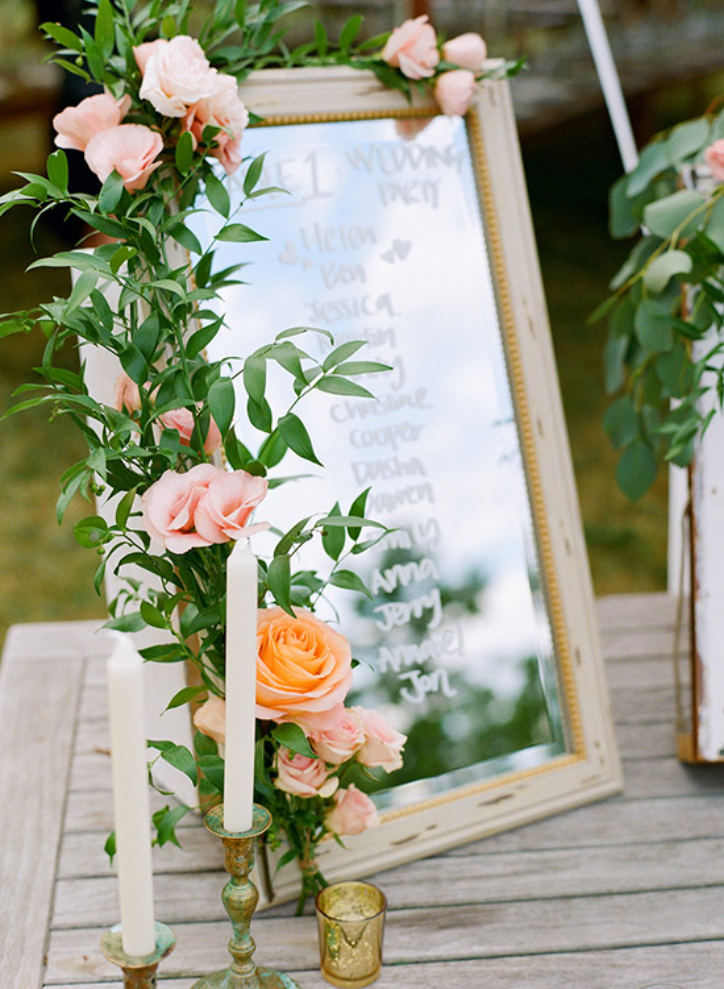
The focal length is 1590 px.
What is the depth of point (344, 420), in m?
1.435
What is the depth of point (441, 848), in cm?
142.2
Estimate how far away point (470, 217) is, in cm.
149.3
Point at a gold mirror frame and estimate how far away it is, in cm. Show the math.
Location: (539, 465)
Edges: (433, 103), (525, 821)
Size in pixels = sqrt((525 - 433)^2 + (821 - 103)^2) = 724 px
Physical size ≈ 68.1 cm
Depth = focal length * physical size / size in pixels = 1590 * 68.1 / 724 = 149.6 cm
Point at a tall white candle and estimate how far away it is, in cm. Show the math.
Location: (132, 798)
Edges: (119, 635), (140, 956)
Size in pixels = sqrt((140 - 119)^2 + (956 - 635)^2) = 322 px
Physical size ≈ 20.5 cm
Depth = focal length * physical size / size in pixels = 1590 * 20.5 / 322 = 101.2 cm
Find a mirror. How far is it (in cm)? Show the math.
Location: (432, 451)
Edges: (346, 69), (504, 819)
Size in pixels = sqrt((504 - 346)^2 + (819 - 69)^2) = 766 px
Physical size ≈ 71.0 cm
Depth = focal length * physical size / size in pixels = 1590 * 71.0 / 766 = 147.4 cm
